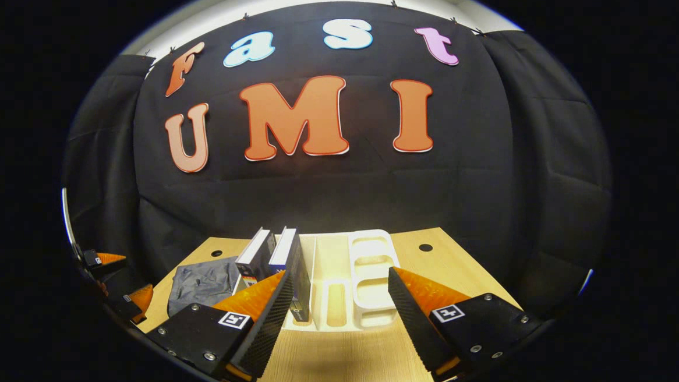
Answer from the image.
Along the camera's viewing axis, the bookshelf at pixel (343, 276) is 0.478 metres out.
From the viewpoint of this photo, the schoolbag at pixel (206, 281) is 0.393 metres away.
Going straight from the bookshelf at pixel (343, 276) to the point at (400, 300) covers 0.417 metres.
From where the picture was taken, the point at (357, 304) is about 0.256 metres away.
